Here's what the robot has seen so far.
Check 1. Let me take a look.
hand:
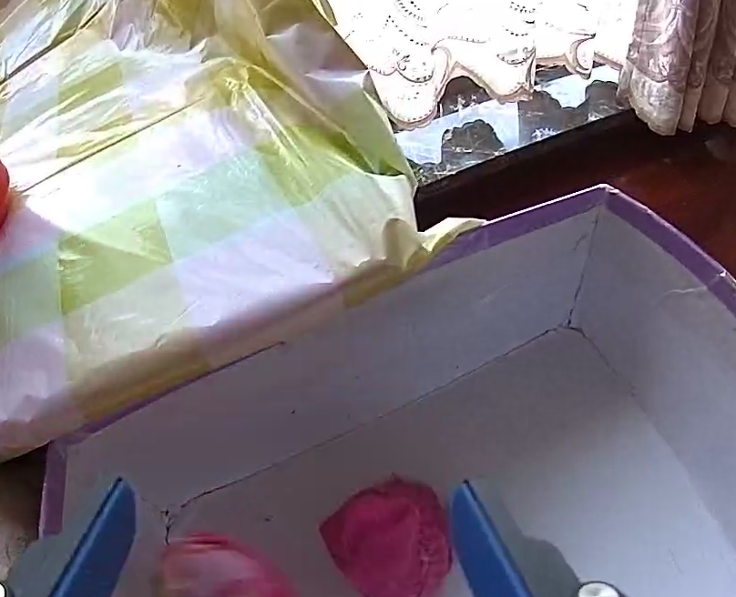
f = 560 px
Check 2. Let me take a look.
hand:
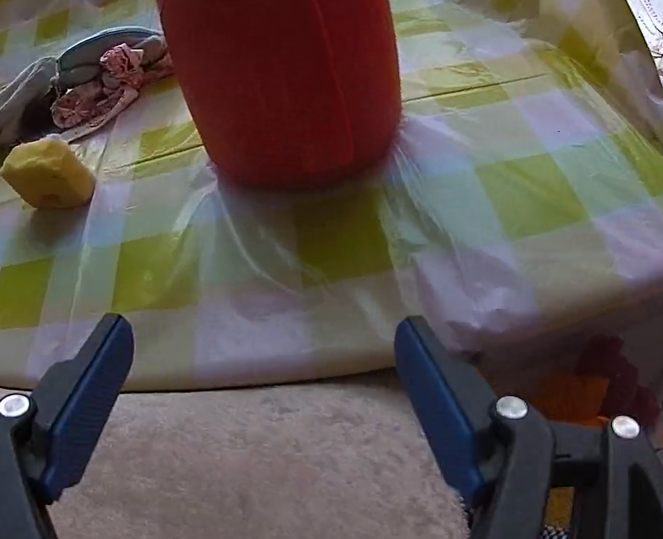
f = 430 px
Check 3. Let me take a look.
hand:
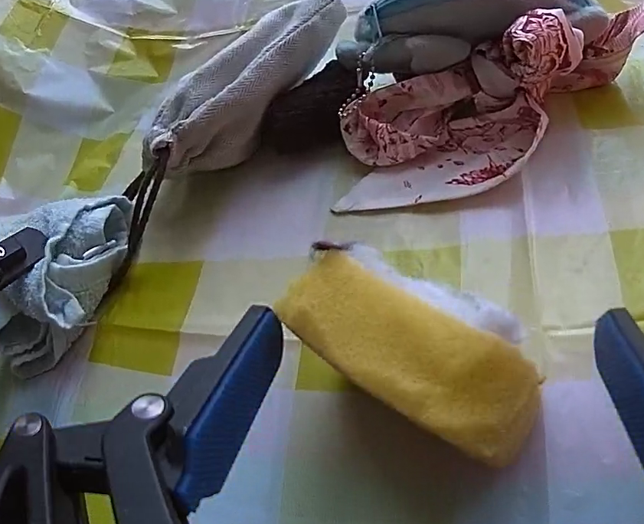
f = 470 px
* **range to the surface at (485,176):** 17.4 cm
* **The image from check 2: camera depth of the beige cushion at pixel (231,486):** 13.9 cm
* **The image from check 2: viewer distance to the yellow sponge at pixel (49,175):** 23.7 cm
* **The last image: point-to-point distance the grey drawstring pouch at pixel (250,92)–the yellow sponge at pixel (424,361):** 15.0 cm
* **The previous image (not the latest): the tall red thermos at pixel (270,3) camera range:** 14.8 cm
